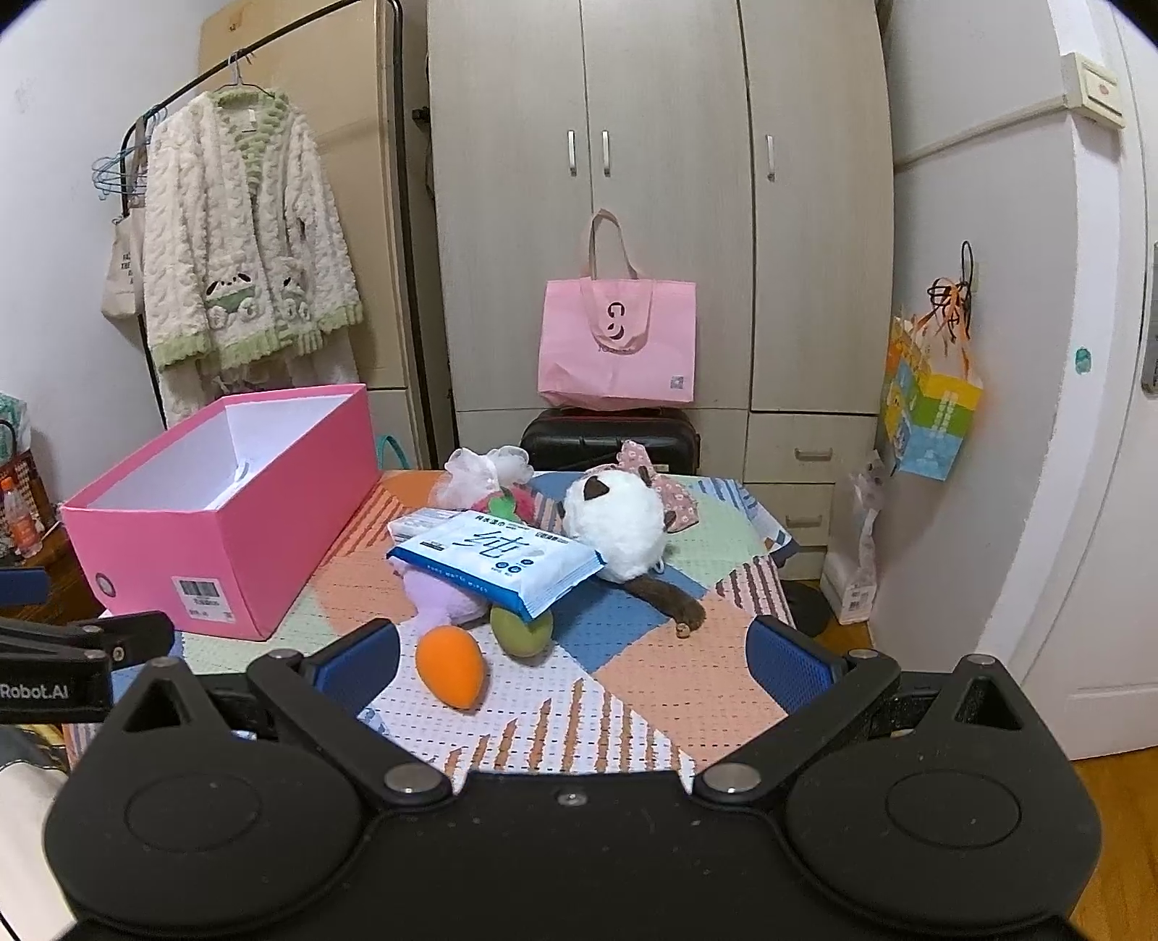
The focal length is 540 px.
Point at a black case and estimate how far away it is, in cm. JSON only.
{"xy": [564, 439], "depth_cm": 104.3}
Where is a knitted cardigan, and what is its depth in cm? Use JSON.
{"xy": [247, 259], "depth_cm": 88.2}
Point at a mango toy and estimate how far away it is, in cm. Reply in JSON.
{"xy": [448, 658], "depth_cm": 28.7}
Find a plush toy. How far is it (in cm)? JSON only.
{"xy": [613, 511], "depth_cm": 37.2}
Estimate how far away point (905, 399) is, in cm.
80.2
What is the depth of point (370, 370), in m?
1.354
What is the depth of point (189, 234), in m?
0.750
